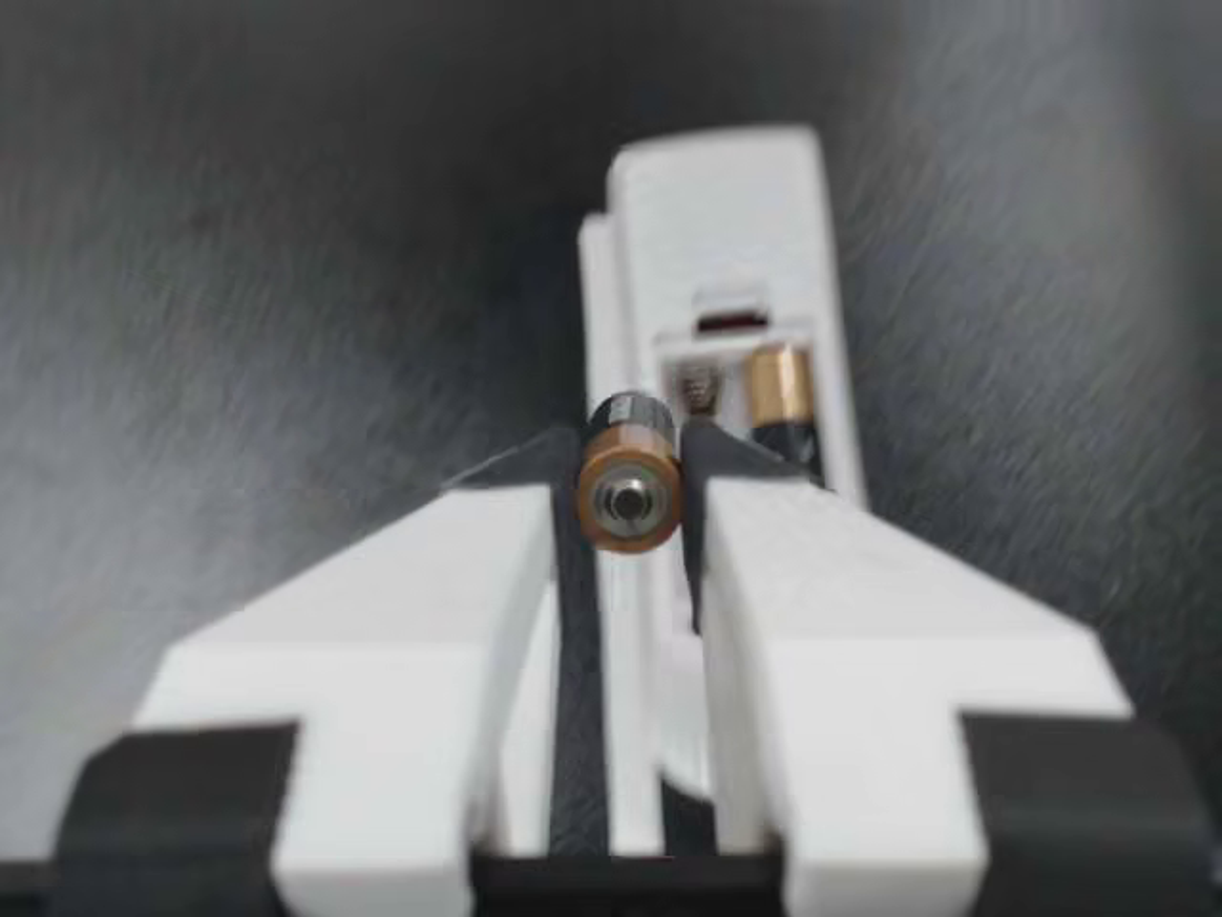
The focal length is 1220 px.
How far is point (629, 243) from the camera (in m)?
0.254
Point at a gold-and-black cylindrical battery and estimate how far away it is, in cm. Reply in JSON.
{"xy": [778, 367], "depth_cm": 24.3}
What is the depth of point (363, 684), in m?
0.066
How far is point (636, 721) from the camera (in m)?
0.241
